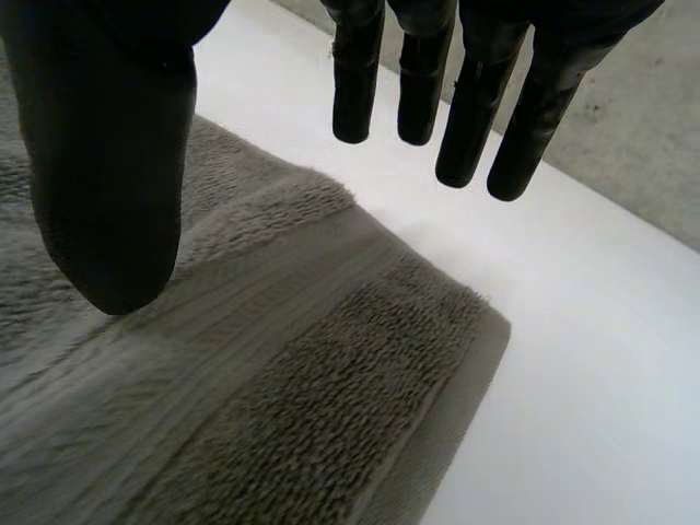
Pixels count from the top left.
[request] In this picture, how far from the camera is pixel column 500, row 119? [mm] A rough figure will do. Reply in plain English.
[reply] Depth: 548 mm.
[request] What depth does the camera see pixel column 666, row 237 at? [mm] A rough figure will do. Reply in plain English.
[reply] 464 mm or so.
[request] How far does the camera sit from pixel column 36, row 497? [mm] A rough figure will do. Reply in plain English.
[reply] 100 mm, roughly.
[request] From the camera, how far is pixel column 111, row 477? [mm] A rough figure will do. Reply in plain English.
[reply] I'd estimate 108 mm.
